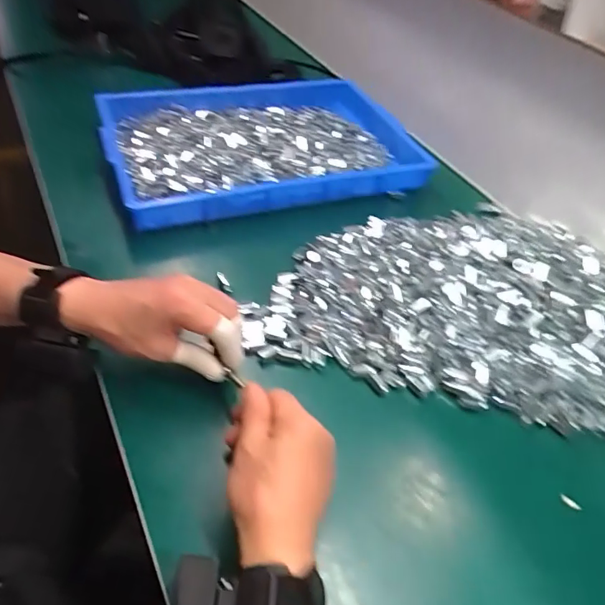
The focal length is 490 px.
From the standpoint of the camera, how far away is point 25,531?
49.6 cm

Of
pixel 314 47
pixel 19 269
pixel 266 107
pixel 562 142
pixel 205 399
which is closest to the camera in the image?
pixel 19 269

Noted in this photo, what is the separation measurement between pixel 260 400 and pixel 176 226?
0.295 meters

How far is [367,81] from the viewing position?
3.325ft

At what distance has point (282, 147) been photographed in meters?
0.690

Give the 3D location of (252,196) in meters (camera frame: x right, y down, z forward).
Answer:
(-0.063, -0.134, 0.615)

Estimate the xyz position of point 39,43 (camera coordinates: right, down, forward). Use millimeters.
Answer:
(-506, -498, 940)

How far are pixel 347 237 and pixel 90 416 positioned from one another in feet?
1.140

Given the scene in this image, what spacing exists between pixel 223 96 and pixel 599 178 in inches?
36.13

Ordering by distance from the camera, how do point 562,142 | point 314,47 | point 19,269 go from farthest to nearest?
point 562,142 → point 314,47 → point 19,269

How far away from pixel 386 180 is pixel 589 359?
0.334 metres

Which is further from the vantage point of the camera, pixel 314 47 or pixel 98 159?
pixel 314 47

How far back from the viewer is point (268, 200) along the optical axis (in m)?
0.638

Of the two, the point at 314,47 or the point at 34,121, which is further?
the point at 314,47

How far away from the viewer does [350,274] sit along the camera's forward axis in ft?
1.761

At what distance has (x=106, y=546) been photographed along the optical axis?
50.9 cm

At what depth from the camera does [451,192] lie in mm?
692

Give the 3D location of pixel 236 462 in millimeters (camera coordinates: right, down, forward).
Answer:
(-47, 112, 343)

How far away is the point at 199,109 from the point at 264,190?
23.3 cm

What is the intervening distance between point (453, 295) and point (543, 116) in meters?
0.781

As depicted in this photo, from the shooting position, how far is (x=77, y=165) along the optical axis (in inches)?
26.61

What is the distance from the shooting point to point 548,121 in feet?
3.563

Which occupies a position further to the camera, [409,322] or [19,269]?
[409,322]
